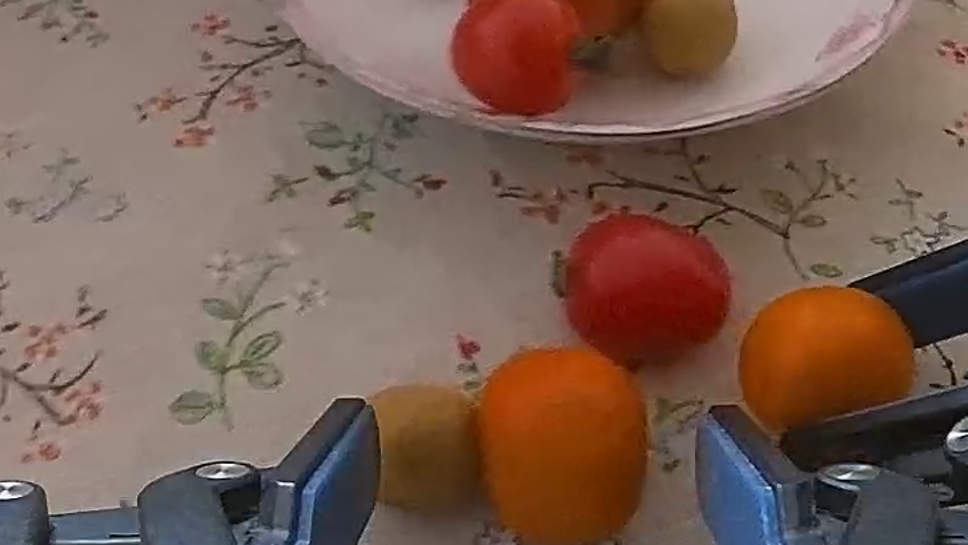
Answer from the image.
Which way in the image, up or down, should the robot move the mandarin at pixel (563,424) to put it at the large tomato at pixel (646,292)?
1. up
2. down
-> 1
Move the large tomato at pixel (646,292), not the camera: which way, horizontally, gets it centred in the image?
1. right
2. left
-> 2
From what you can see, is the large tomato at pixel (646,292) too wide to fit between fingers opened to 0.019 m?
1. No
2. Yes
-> 2
